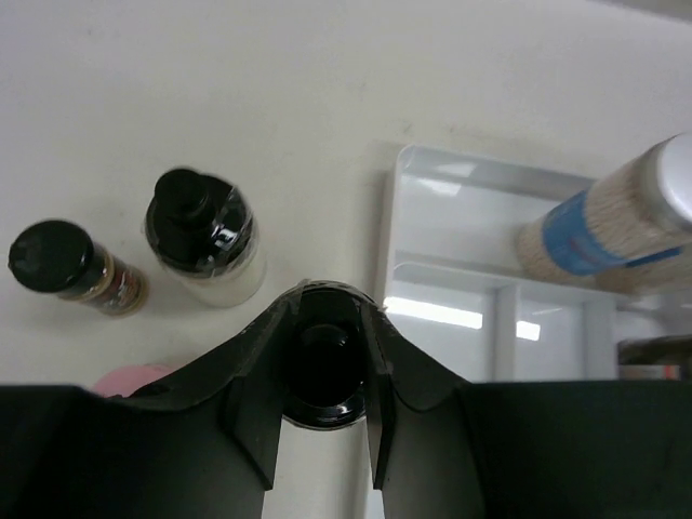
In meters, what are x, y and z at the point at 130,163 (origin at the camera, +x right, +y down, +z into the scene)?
(-0.172, -0.084, 0.347)

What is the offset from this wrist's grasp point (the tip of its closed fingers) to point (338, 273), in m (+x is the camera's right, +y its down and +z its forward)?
(0.006, -0.011, 0.195)

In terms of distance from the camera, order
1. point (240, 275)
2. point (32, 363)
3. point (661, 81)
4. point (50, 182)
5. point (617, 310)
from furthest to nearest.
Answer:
1. point (661, 81)
2. point (617, 310)
3. point (50, 182)
4. point (32, 363)
5. point (240, 275)

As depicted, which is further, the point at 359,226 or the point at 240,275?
the point at 359,226

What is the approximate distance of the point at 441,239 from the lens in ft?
1.18

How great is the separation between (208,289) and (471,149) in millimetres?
270

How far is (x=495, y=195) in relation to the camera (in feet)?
1.24

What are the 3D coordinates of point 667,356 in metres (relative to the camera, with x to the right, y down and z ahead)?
(0.234, 0.064, 0.295)

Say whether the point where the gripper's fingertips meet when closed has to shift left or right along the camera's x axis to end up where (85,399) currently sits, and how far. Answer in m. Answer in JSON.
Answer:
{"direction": "left", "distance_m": 0.018}

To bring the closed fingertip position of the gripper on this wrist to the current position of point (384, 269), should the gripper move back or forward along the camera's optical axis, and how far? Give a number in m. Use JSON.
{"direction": "forward", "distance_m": 0.165}

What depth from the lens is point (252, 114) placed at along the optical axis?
37.1 cm

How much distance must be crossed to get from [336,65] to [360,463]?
1.132 feet

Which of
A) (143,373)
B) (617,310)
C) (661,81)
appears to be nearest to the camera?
(143,373)

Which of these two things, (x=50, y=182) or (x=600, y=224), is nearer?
(x=600, y=224)

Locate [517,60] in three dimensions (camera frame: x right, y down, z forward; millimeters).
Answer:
(182, -208, 423)

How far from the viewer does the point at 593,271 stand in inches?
12.38

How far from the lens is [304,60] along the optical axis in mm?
392

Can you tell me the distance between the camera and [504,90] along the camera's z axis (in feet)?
1.35

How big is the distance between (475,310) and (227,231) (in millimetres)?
217

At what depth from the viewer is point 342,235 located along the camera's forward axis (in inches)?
13.90

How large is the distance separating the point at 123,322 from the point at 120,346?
0.02 meters

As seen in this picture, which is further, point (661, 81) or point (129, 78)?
point (661, 81)

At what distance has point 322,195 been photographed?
360 mm

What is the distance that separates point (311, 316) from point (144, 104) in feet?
0.99

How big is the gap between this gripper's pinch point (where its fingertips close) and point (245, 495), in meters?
0.07

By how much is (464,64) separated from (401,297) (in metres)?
0.25

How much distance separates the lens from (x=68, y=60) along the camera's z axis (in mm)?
364
